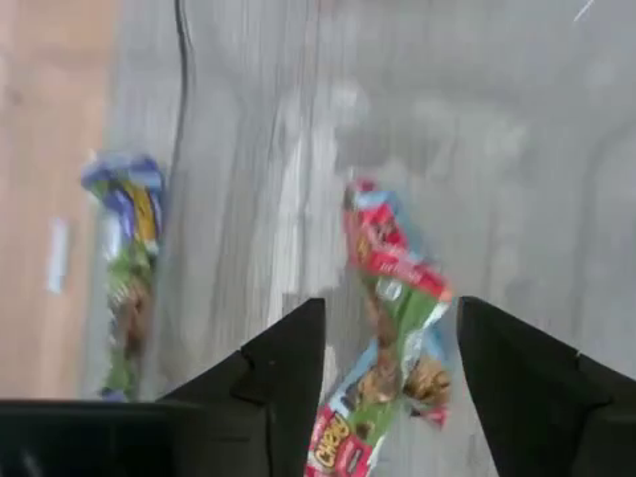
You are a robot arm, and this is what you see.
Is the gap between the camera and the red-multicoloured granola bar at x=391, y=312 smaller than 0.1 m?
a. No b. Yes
a.
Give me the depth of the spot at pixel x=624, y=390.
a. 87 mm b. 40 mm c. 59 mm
c.
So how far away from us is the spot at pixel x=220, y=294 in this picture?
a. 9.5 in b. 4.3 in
a.
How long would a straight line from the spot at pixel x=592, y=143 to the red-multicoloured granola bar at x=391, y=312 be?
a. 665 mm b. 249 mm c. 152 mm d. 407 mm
c.
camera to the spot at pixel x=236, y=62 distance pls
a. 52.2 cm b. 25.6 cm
b.
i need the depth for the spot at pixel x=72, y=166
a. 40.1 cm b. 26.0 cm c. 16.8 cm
b.
